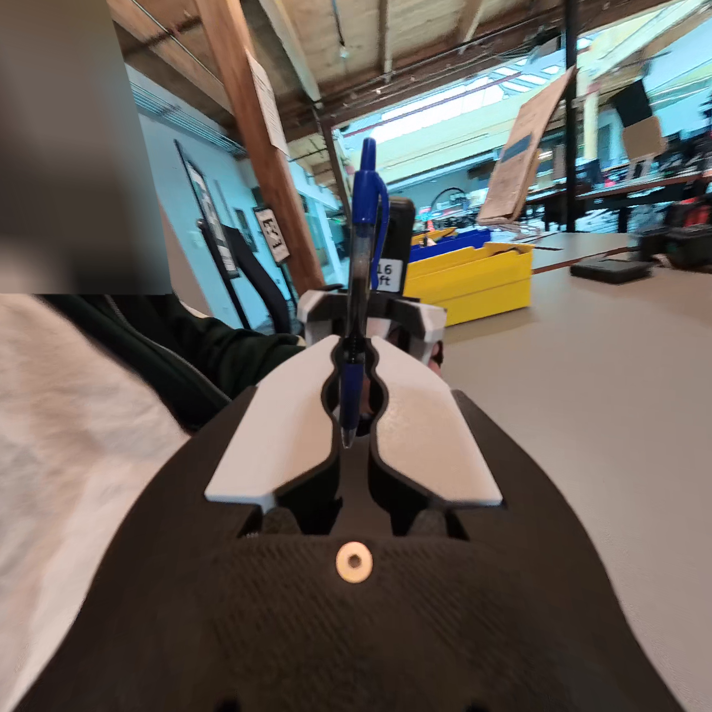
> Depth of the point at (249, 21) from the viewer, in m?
3.19 meters
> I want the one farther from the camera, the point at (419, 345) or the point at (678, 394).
The point at (678, 394)
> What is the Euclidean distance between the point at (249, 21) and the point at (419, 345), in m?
4.81 meters
